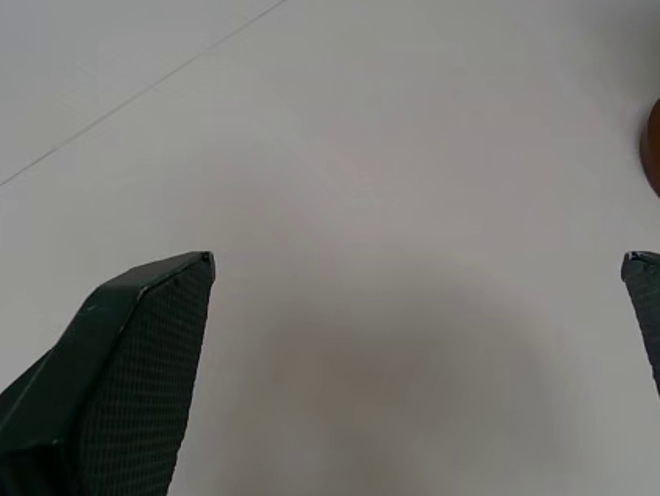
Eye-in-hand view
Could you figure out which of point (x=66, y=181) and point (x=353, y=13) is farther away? point (x=353, y=13)
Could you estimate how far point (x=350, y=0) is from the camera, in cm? roughly 32.3 cm
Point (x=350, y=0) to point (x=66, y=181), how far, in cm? roughly 17.3 cm
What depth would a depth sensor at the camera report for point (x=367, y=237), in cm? roughly 22.0 cm
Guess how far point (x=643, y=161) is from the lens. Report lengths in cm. roughly 24.0 cm
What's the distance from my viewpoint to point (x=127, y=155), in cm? roughly 26.1 cm
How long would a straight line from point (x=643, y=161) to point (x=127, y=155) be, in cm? roughly 21.3 cm
